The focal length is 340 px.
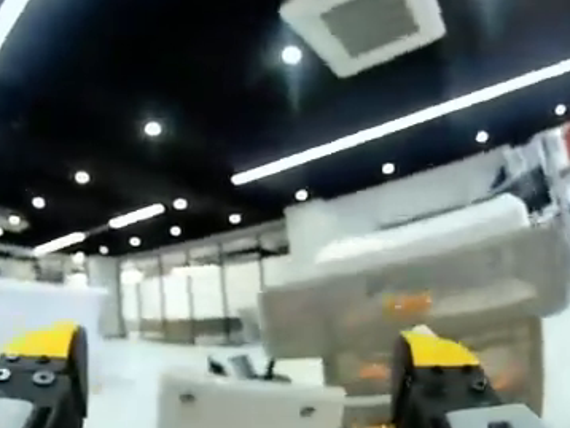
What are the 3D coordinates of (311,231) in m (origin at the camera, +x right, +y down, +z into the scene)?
(0.437, 0.295, 5.613)

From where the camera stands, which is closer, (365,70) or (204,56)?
(204,56)

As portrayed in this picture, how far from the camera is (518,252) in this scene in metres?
0.17

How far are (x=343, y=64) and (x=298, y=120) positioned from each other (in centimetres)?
110.8

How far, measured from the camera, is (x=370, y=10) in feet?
5.97

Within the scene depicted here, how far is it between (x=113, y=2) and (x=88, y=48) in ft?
1.65

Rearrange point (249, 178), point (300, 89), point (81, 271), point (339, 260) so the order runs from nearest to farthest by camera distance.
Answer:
point (339, 260)
point (300, 89)
point (249, 178)
point (81, 271)

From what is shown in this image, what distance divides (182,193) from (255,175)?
109.7cm

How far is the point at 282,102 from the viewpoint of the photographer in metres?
3.07

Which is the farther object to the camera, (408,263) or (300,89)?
(300,89)

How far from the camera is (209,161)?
156.34 inches

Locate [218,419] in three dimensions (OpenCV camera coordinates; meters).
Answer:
(-0.029, 0.104, 0.144)

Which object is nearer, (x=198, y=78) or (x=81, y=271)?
(x=198, y=78)

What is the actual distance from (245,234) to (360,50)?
4061mm

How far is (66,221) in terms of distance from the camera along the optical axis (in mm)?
4873

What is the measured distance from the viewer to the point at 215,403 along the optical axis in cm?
14.6

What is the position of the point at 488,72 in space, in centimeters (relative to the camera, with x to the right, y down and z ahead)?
(223.9, -142.5, 292.0)

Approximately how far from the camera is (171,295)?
211.97 inches

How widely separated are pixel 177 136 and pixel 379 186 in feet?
11.44

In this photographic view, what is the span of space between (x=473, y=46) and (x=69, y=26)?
11.289 feet

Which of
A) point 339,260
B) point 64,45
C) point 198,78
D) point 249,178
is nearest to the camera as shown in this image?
point 339,260

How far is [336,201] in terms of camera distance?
567.7 cm

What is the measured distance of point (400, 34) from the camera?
2.05m
